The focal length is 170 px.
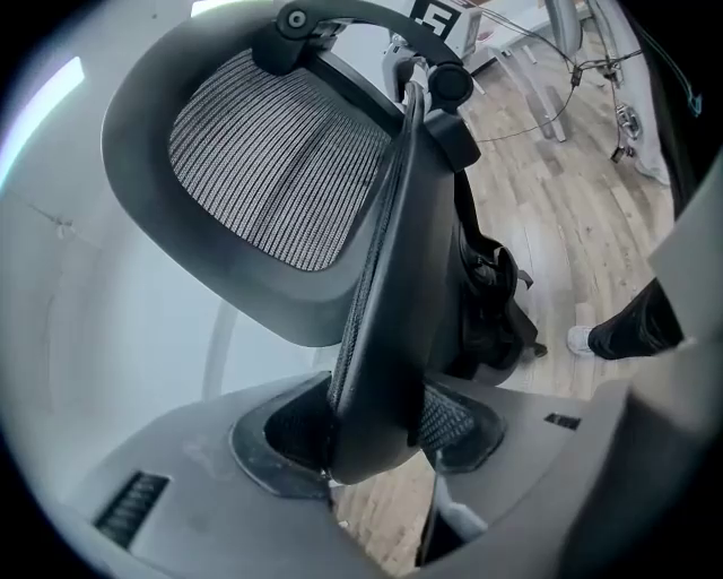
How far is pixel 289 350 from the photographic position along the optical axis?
63.19 inches

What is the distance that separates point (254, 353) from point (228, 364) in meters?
0.270

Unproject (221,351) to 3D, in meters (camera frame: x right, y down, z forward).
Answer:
(-1.295, 0.572, 1.243)

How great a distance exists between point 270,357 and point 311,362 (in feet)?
3.163

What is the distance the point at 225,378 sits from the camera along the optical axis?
1.213 metres

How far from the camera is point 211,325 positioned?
46.41 inches

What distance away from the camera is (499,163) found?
3.141 ft

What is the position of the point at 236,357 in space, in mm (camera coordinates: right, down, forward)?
(-1183, 646, 1309)

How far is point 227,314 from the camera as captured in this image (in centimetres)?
132.3

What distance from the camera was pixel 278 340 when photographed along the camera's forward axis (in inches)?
61.27

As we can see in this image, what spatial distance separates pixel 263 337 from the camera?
4.869 ft

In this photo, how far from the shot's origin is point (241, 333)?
54.04 inches

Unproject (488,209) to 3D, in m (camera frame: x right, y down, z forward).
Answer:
(0.888, -0.562, 0.996)

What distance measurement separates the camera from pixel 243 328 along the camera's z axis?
1.390 metres
